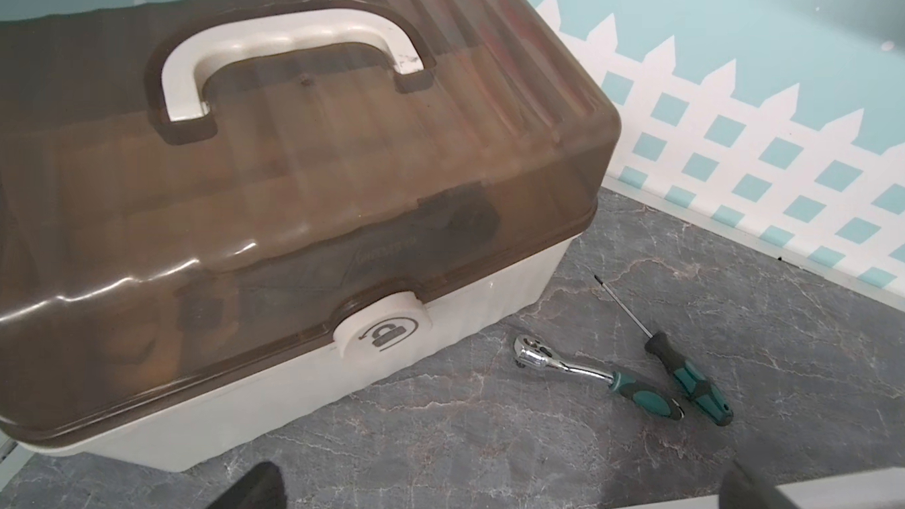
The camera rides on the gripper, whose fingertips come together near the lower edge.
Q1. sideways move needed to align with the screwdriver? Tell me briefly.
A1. Should be 173 millimeters right.

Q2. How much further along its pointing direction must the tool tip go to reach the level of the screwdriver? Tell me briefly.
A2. Roughly 224 millimeters.

